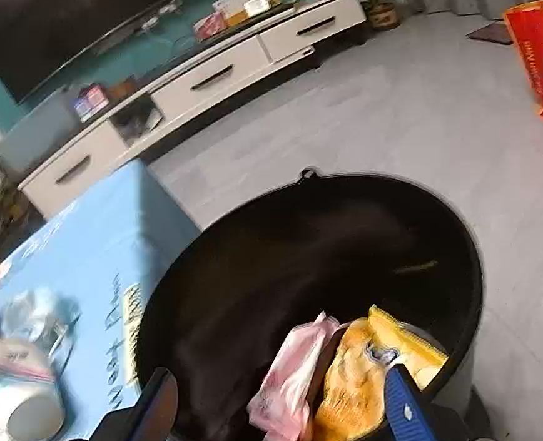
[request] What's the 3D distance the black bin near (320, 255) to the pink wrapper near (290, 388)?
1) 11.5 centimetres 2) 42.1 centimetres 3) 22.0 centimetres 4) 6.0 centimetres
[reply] 1)
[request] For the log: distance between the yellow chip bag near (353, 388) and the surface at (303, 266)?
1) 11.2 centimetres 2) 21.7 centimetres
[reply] 1)
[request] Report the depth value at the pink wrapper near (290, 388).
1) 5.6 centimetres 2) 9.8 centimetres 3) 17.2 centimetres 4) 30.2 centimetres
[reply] 4)
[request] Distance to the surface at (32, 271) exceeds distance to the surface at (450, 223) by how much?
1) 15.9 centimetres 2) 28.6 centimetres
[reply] 2)
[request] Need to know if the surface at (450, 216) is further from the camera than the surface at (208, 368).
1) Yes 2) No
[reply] 2)
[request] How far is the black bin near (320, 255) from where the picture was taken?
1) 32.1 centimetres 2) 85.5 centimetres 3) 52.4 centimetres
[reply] 1)
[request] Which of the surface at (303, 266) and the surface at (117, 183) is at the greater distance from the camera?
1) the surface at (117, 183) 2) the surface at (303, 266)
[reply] 1)
